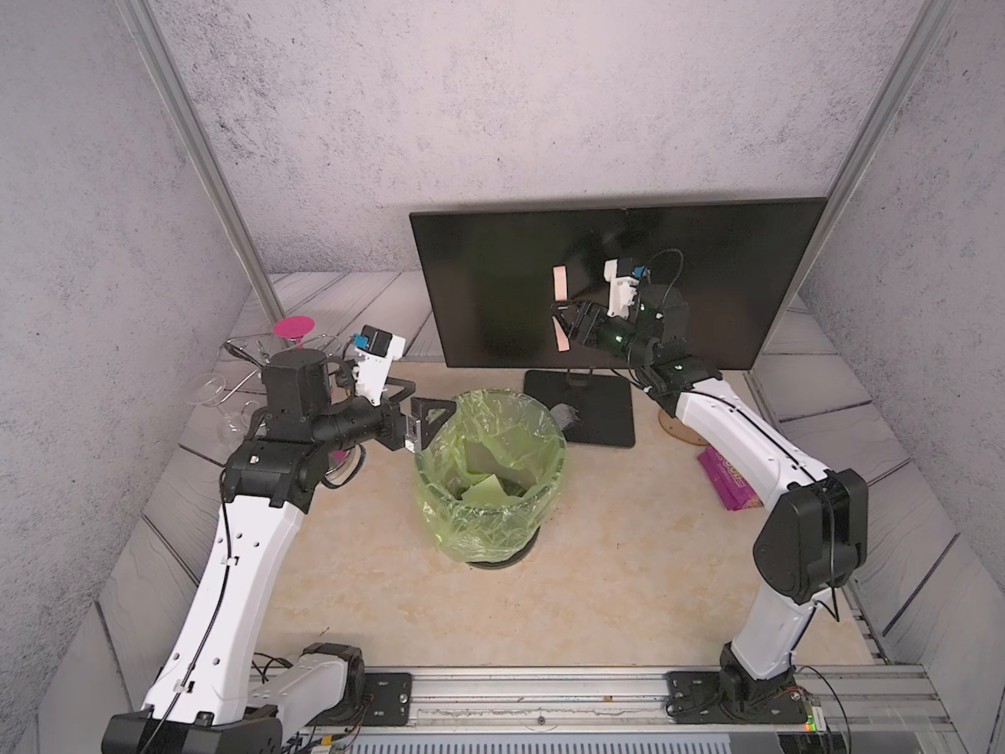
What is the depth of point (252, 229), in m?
0.994
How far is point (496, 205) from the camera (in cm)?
96.3
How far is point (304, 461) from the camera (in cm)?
47.9
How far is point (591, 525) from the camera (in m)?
0.943
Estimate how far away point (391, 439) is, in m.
0.588
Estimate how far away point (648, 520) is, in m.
0.947
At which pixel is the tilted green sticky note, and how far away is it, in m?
(489, 491), 0.909 m
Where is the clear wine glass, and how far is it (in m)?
(208, 389), 0.803 m
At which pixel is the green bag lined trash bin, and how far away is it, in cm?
(487, 474), 91.7 cm
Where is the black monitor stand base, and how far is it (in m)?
(601, 403), 1.122 m
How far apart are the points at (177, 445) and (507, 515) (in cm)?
57.9
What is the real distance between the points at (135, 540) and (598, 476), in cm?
81.4
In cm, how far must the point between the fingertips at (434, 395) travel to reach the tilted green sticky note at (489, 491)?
30.6
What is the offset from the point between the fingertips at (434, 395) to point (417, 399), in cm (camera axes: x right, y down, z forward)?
-0.8, 0.4, -9.6
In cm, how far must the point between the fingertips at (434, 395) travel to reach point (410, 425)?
9.7
